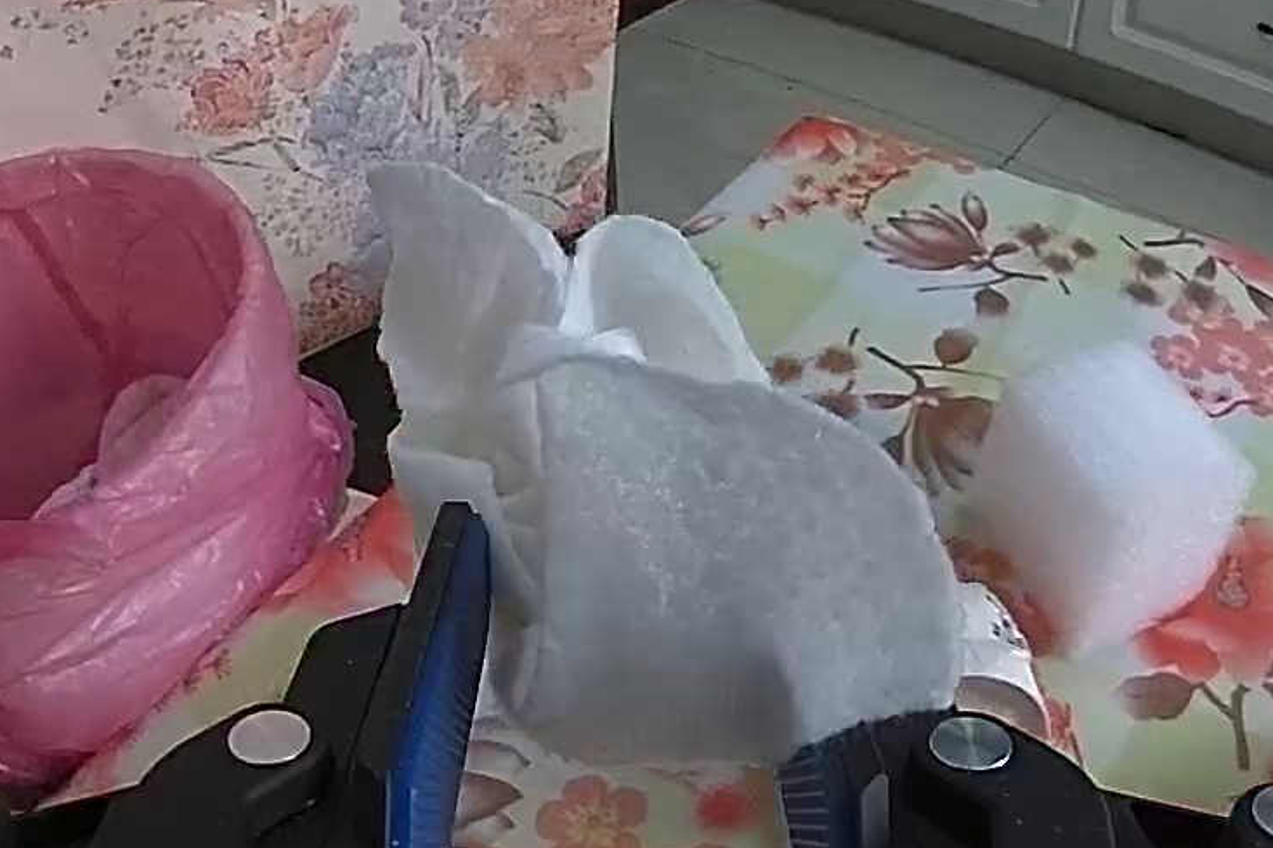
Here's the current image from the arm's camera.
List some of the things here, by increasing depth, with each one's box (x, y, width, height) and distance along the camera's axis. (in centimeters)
white foam block: [494, 354, 469, 409], 9.8 cm
white foam block: [966, 343, 286, 307], 25.7 cm

